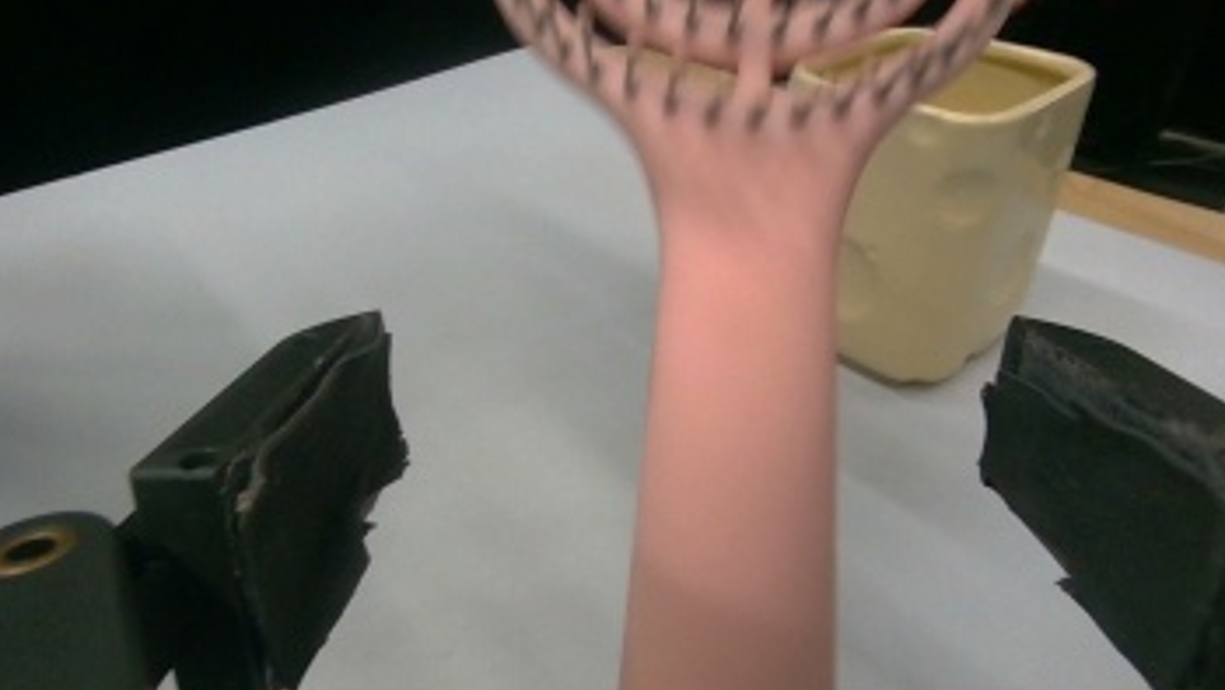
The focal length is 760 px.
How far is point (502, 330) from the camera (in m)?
0.334
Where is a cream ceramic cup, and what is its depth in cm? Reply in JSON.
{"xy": [960, 183], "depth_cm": 23.5}
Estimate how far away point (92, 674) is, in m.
0.048
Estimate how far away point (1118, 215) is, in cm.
42.5
